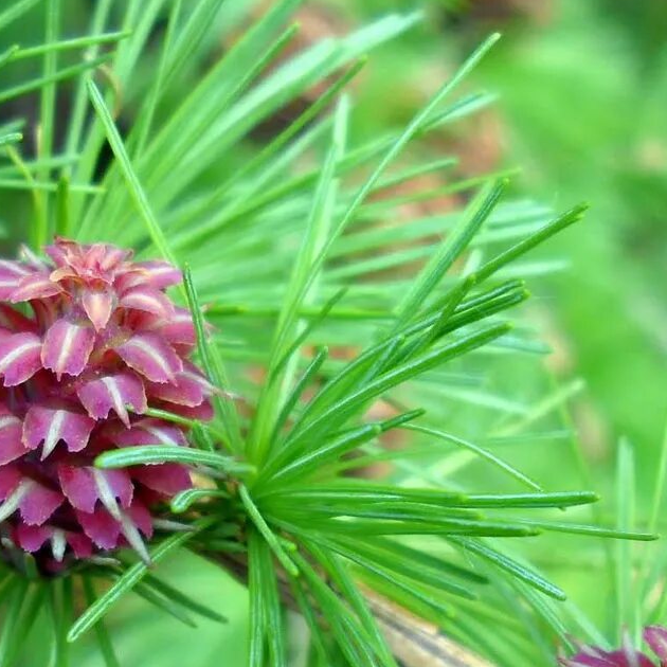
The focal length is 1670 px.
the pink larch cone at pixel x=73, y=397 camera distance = 4.4 inches
